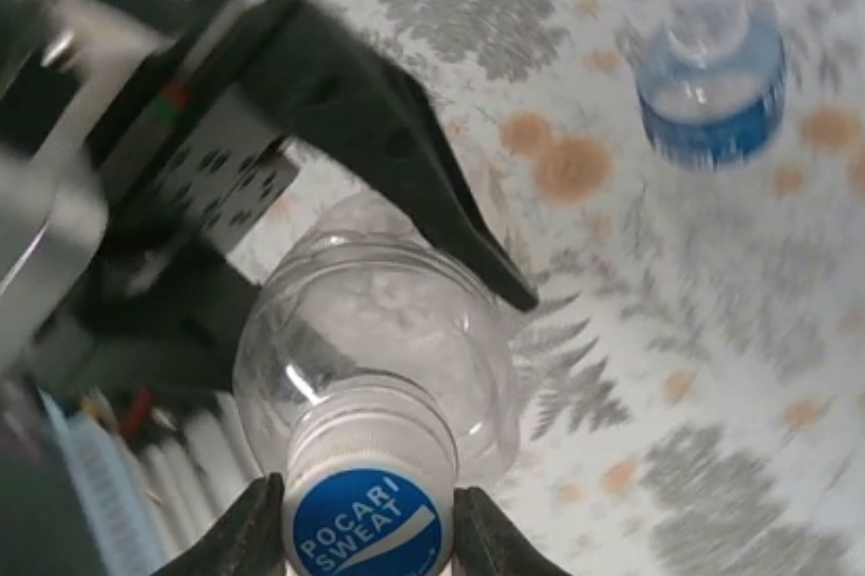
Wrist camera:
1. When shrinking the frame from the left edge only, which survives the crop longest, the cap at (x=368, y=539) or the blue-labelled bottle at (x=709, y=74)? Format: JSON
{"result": "the blue-labelled bottle"}
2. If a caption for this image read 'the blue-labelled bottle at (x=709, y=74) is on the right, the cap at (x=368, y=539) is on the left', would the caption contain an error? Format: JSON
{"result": "no"}
